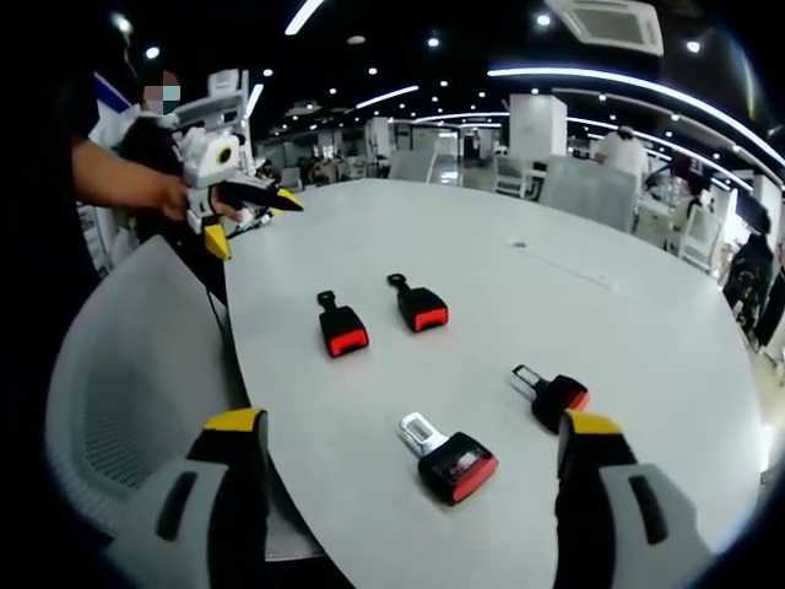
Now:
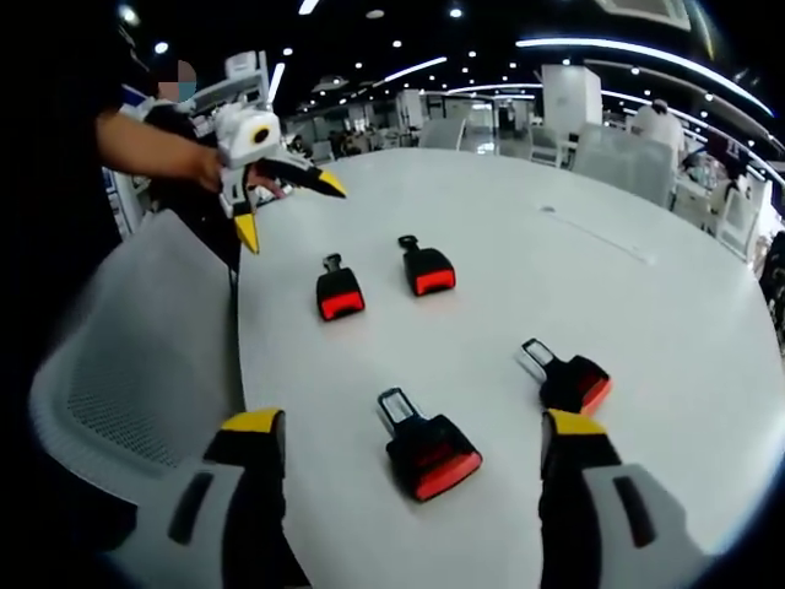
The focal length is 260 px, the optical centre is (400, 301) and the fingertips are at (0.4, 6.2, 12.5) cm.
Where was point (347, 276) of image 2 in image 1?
[348, 314]
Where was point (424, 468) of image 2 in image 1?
[455, 475]
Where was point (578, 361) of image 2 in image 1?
[560, 380]
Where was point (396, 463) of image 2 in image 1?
[426, 476]
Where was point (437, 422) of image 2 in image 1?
[457, 438]
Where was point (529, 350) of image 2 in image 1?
[519, 374]
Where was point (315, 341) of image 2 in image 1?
[326, 377]
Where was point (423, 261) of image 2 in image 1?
[417, 300]
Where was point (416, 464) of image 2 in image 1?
[447, 473]
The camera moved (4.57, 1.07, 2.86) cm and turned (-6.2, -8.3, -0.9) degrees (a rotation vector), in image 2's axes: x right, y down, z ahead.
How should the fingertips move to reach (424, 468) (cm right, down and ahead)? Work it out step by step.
In image 1: (455, 475)
Lens distortion: too large to triangulate
Depth ≈ 13.1 cm
Right of the camera ≈ 1.4 cm
Down from the camera ≈ 9.9 cm
From the fingertips = (right, down, depth) − fingertips = (1.4, 9.9, 13.1) − (0.4, 6.2, 12.5) = (1.0, 3.7, 0.6) cm
Would the fingertips close on that exact spot? no
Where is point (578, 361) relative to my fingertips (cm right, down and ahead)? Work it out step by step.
In image 1: (560, 380)
Lens distortion: too large to triangulate
Depth ≈ 16.7 cm
Right of the camera ≈ 14.0 cm
Down from the camera ≈ 4.7 cm
From the fingertips = (right, down, depth) − fingertips = (14.0, 4.7, 16.7) − (0.4, 6.2, 12.5) = (13.6, -1.5, 4.2) cm
Would the fingertips close on that exact spot? no
